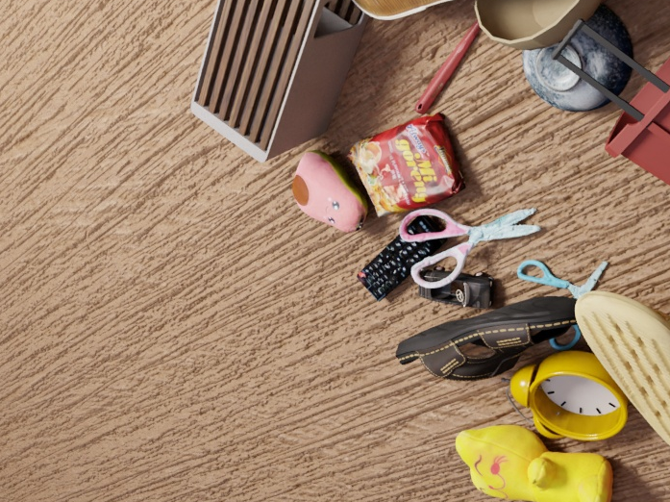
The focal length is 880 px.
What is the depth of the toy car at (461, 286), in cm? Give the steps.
Edge pixels: (418, 286), (493, 296)
Actual size across the view ≈ 9.1 cm
Apparent size = √((493 − 418)² + (296 − 286)²) = 76 px
Depth = focal length × actual size ÷ apparent size = 880 × 9.1 ÷ 76 = 105.4 cm
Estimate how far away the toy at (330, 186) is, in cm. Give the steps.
Edge pixels: (294, 173), (368, 210)
Actual size across the view ≈ 10.1 cm
Apparent size = √((368 − 294)² + (210 − 173)²) = 83 px
Depth = focal length × actual size ÷ apparent size = 880 × 10.1 ÷ 83 = 107.1 cm
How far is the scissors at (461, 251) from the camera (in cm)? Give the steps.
Edge pixels: (412, 266), (539, 230)
Actual size across the view ≈ 15.1 cm
Apparent size = √((539 − 412)² + (266 − 230)²) = 132 px
Depth = focal length × actual size ÷ apparent size = 880 × 15.1 ÷ 132 = 100.7 cm
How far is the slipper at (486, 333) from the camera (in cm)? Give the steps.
Edge pixels: (399, 361), (574, 312)
Actual size across the view ≈ 20.9 cm
Apparent size = √((574 − 399)² + (361 − 312)²) = 182 px
Depth = focal length × actual size ÷ apparent size = 880 × 20.9 ÷ 182 = 101.1 cm
